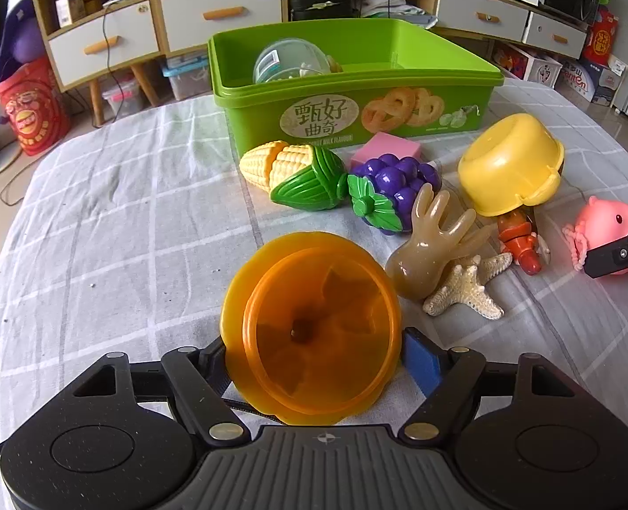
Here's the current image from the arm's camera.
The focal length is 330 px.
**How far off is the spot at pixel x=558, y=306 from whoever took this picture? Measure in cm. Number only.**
16.1

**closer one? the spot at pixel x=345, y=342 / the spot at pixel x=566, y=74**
spot at pixel x=345, y=342

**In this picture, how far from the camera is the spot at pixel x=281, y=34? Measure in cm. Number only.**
32.9

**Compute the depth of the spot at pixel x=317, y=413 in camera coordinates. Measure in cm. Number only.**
11.1

